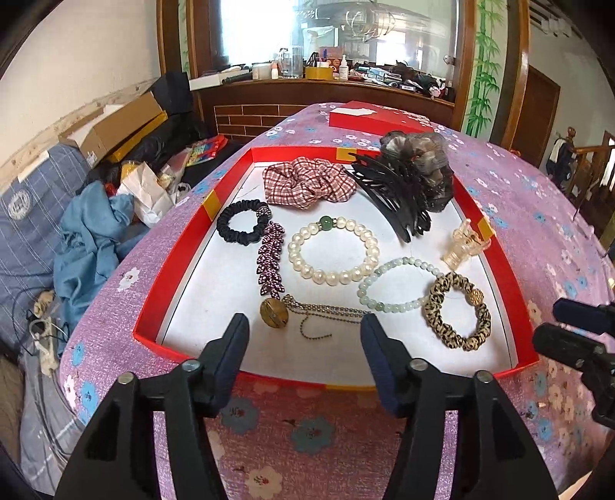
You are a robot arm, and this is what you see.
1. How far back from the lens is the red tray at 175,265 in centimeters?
15.5 cm.
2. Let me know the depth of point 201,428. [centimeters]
5.0 cm.
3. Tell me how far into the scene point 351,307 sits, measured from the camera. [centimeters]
15.0 cm.
